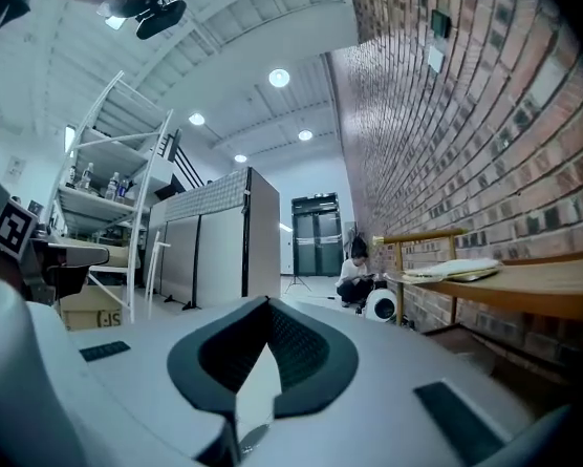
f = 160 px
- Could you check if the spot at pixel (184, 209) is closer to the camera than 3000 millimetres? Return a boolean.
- True
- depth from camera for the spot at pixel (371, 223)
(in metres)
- 2.535 metres
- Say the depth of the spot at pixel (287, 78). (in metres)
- 2.773 metres
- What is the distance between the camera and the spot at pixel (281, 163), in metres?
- 6.438 metres
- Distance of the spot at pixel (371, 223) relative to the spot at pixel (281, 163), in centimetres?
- 514.6 centimetres
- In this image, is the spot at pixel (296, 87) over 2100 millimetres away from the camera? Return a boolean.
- True
